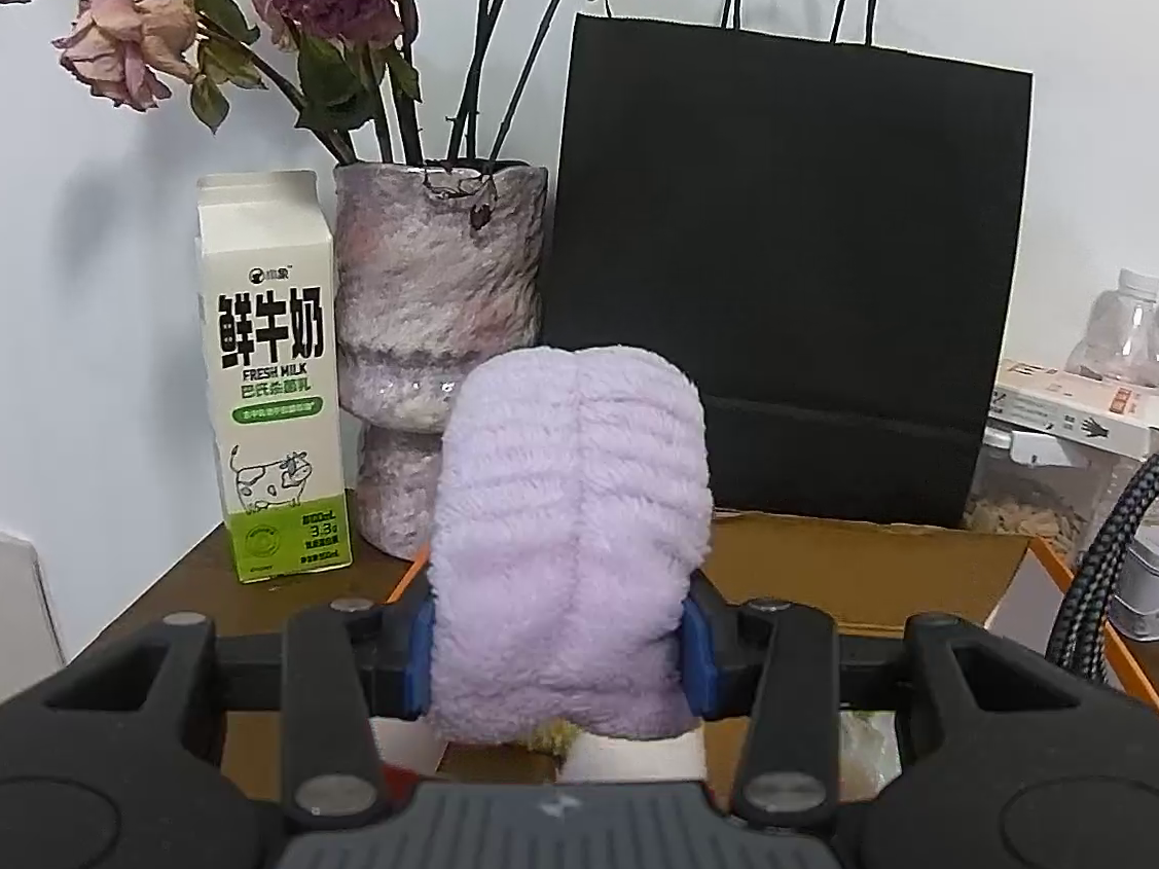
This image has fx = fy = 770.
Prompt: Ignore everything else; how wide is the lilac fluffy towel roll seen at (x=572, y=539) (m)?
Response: 0.049 meters

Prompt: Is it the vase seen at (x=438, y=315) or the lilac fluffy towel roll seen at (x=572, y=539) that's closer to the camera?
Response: the lilac fluffy towel roll

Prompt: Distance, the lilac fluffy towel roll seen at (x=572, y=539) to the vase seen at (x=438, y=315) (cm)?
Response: 29.3 centimeters

